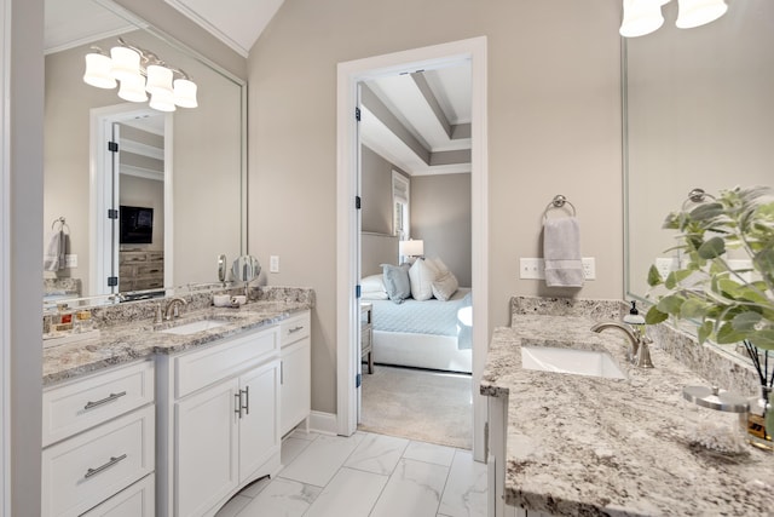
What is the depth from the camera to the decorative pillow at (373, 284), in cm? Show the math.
Opposite edges: (361, 289), (385, 289)
Actual size across the line of sight: about 27.6 cm
Size in the image = 385 - 361 = 24 px
Focal length: about 370 px
Distance = focal length * actual size / size in the image = 370 * 27.6 / 24 = 425.5 cm
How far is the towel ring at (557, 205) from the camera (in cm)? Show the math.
Opposite edges: (542, 214), (576, 214)
Actual size across the line of sight: about 17.7 cm
Size in the image = 576 - 542 = 34 px
Distance = focal length * actual size / size in the image = 370 * 17.7 / 34 = 192.6 cm
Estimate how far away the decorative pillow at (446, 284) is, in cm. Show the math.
Opposite edges: (433, 295), (457, 280)
Actual size across the line of sight: about 31.6 cm
Size in the image = sqrt((457 - 433)^2 + (295 - 280)^2) = 28 px
Distance = focal length * actual size / size in the image = 370 * 31.6 / 28 = 417.6 cm
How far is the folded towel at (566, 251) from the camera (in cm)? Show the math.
Opposite edges: (560, 216), (565, 287)
Actual size across the line of sight: about 35.3 cm
Size in the image = sqrt((565 - 560)^2 + (287 - 216)^2) = 71 px
Distance = focal length * actual size / size in the image = 370 * 35.3 / 71 = 184.0 cm
